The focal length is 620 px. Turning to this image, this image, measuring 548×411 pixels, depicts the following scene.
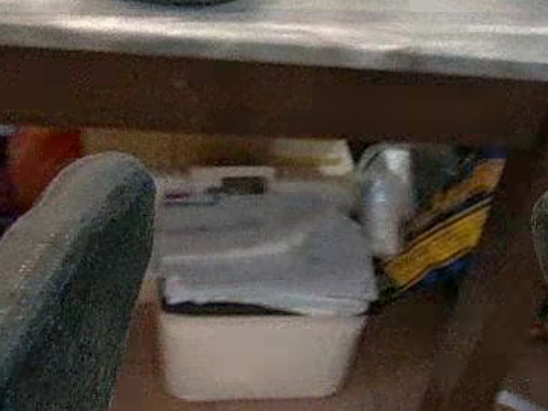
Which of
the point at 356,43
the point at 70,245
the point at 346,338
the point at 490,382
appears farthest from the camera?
the point at 346,338

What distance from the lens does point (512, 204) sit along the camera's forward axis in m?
0.60

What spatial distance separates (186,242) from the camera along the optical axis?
0.93 metres

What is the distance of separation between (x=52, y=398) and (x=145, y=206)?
1.37 inches

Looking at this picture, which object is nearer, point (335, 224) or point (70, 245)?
point (70, 245)

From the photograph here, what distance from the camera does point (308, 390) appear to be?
3.428 feet

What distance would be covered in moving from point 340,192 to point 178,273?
318mm

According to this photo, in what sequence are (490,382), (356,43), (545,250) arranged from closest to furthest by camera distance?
(545,250) < (356,43) < (490,382)

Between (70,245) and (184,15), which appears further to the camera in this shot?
(184,15)

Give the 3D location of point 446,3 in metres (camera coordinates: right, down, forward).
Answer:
(0.159, -0.186, 0.544)

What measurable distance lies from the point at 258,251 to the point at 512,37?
53.9 cm

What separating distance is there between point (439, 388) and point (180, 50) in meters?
0.58

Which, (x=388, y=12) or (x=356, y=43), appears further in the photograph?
(x=388, y=12)

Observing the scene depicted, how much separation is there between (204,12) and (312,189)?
0.61 meters

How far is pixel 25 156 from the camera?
1030 mm

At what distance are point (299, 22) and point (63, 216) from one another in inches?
15.97

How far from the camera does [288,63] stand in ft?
1.45

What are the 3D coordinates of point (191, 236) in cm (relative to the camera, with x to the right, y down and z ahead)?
(-12.3, 4.5, 94.3)

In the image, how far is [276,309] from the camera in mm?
913

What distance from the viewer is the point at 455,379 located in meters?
0.75

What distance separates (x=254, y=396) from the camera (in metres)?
1.05

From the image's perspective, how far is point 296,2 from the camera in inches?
19.48

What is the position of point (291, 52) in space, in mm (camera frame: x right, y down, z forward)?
(12, -107, 425)
